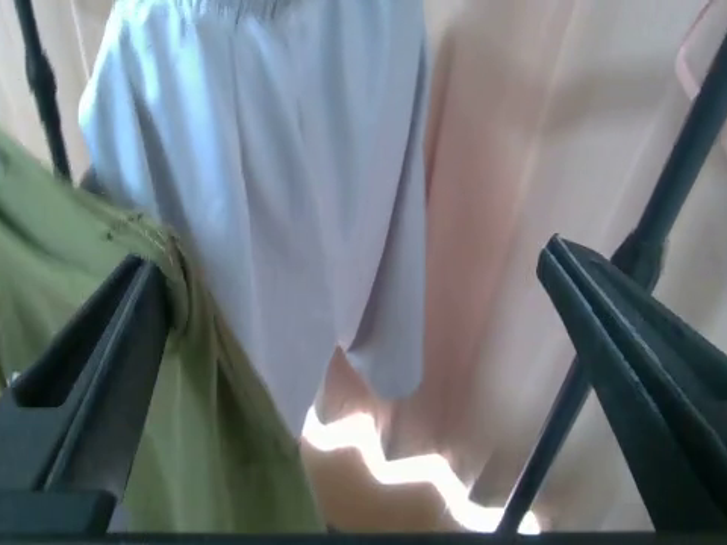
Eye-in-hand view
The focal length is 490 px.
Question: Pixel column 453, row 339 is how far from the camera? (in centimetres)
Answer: 76.7 centimetres

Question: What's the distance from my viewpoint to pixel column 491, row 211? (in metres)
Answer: 0.625 metres

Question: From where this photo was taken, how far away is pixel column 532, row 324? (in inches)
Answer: 27.2 inches

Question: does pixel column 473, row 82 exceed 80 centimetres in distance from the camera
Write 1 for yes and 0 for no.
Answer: 0

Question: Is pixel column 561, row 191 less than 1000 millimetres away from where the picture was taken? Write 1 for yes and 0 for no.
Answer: 1

